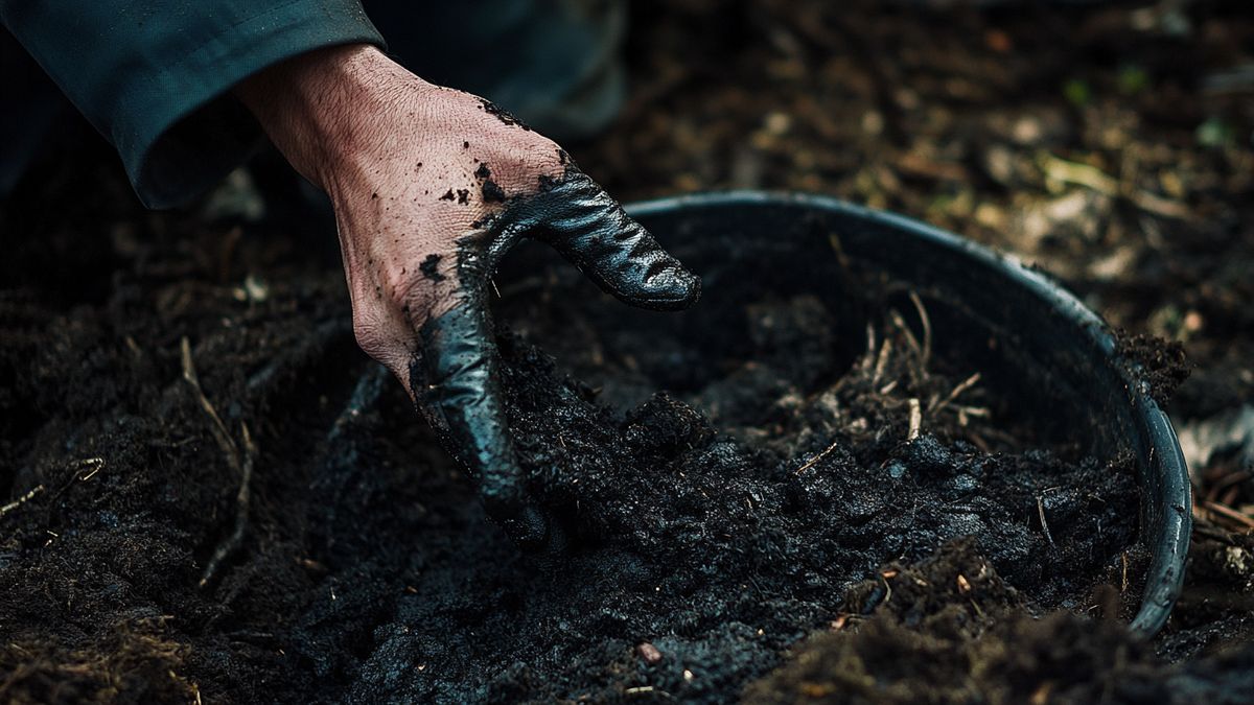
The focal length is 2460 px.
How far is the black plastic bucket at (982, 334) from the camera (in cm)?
99.3
